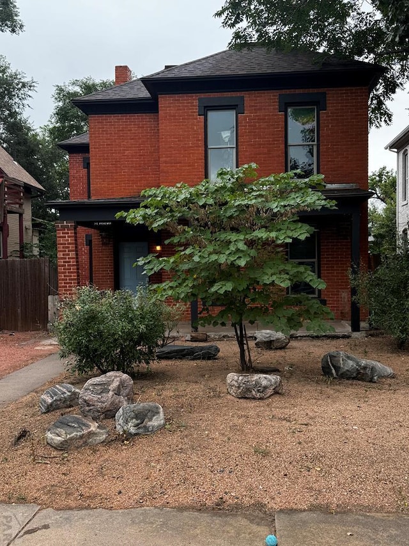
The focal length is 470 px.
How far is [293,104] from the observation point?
12.1 metres

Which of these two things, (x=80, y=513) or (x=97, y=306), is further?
(x=97, y=306)

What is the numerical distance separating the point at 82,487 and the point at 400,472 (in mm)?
2454

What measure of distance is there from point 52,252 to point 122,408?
20.5 meters

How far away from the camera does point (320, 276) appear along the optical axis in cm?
1245

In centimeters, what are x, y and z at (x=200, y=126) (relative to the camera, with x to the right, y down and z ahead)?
(-9, -376, 1206)

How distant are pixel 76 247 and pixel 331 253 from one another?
21.5ft

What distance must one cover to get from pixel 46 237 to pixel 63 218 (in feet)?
55.9

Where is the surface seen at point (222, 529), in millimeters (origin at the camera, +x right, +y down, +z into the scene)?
(116, 1631, 2992)

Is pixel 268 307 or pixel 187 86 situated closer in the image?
pixel 268 307

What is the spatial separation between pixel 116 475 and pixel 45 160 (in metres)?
31.5

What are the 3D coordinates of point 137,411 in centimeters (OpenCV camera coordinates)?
(-65, 134, 457)

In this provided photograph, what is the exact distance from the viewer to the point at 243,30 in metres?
11.9

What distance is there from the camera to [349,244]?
12367mm

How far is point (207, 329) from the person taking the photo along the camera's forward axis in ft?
37.8

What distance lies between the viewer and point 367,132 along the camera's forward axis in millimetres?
12039

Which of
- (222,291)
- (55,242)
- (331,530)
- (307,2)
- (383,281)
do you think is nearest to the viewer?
(331,530)

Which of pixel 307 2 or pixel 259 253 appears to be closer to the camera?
pixel 259 253

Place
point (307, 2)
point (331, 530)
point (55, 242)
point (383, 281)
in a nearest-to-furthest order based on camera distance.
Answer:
point (331, 530), point (383, 281), point (307, 2), point (55, 242)

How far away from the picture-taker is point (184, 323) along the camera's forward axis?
12.7m

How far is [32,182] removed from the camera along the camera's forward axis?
2469cm

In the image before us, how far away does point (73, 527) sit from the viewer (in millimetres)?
3062

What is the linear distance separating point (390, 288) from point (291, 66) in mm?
6459
